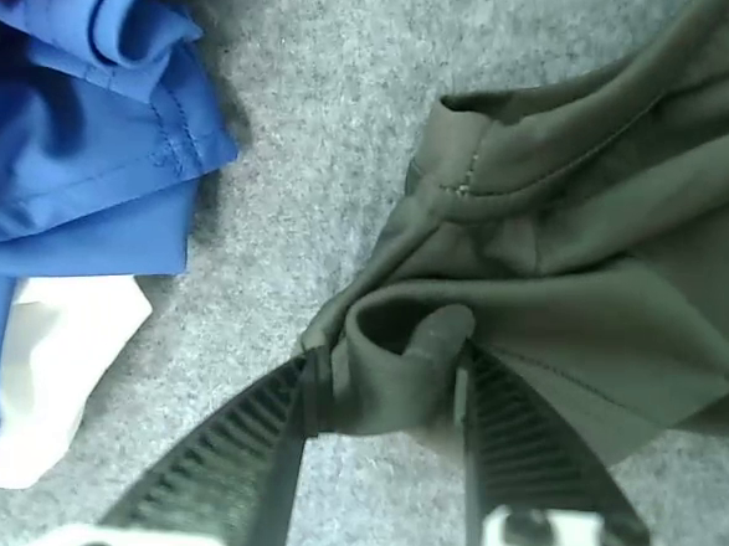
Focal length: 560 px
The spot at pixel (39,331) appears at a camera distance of 16.3 cm.
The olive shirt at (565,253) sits 14.6 cm from the camera.
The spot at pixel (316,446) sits 18.5 cm from the camera.
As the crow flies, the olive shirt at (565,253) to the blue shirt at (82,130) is 12.9 cm.
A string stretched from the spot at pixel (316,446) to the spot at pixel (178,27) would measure 13.0 cm.
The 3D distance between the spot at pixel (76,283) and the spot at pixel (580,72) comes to 15.8 cm.
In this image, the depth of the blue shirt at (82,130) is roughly 14.5 cm.
